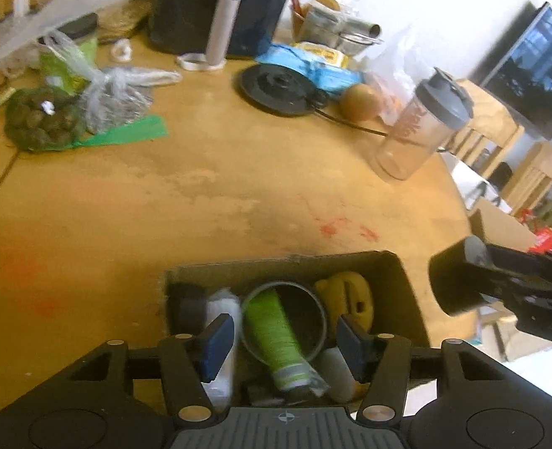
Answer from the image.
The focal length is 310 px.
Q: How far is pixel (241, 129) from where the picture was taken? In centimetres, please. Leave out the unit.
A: 44.5
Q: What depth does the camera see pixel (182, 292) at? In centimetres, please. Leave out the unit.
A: 21.7
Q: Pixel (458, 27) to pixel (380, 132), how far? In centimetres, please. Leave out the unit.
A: 83.9
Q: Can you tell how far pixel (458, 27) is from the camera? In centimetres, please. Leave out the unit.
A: 84.7
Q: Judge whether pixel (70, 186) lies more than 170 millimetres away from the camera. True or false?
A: true
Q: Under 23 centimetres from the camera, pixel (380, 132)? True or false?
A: false
